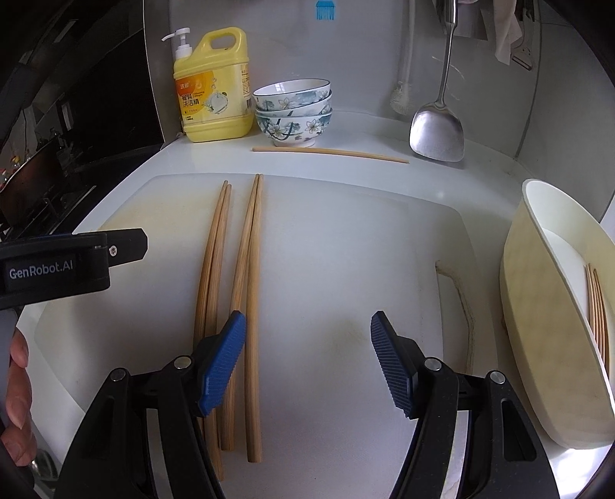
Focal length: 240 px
**Any idea how far point [315, 121] is from point [444, 270] (mm)?**
Around 259 mm

**What's the z-distance of point [188, 358] from the camera (mm)?**
Around 74 mm

**Judge whether point [217, 126] lies more than 200 mm away from the camera.**
Yes

**More than 300 mm between the camera and point [188, 228]?**
No

